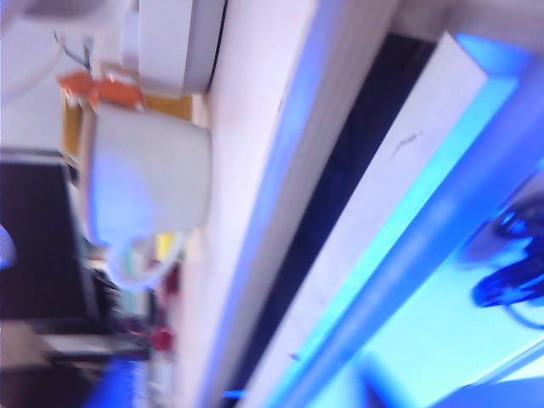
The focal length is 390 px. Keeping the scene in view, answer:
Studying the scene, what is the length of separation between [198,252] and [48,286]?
0.703 meters

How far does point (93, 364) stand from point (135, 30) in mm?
1330

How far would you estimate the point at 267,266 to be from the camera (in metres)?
0.189

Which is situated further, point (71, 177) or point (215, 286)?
point (71, 177)

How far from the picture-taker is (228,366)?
275 mm

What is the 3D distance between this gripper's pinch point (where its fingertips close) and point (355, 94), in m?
0.085

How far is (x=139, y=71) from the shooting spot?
0.851 ft

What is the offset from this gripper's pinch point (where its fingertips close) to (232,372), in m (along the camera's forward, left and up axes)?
(0.189, 0.024, -0.088)

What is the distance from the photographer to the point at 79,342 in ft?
4.838

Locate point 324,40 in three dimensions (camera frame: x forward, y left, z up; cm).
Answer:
(10.9, -1.3, 4.6)

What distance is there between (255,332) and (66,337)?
1.514 metres

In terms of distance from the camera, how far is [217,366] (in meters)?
0.273

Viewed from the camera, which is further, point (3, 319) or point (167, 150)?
point (3, 319)

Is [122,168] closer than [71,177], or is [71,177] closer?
[122,168]

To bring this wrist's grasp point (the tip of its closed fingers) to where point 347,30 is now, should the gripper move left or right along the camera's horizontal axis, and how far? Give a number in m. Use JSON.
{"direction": "right", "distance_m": 0.028}

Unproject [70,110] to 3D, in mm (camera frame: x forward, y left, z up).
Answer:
(416, 220, 98)

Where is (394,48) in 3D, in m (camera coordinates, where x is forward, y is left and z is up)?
(0.116, -0.035, 0.046)

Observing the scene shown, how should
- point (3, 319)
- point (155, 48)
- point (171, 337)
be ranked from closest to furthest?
point (155, 48)
point (171, 337)
point (3, 319)

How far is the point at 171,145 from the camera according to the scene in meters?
0.264

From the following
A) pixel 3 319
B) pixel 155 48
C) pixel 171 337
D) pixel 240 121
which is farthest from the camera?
pixel 3 319

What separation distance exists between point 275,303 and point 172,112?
0.297 metres

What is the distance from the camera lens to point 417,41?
115mm

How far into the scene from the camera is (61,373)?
4.043 feet

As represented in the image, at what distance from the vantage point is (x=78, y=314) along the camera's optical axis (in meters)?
0.969

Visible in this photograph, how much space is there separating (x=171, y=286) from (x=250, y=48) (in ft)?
1.457

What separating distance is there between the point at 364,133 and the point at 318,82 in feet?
0.097

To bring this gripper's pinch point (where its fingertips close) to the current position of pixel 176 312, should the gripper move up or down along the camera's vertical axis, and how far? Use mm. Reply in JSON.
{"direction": "down", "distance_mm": 127}
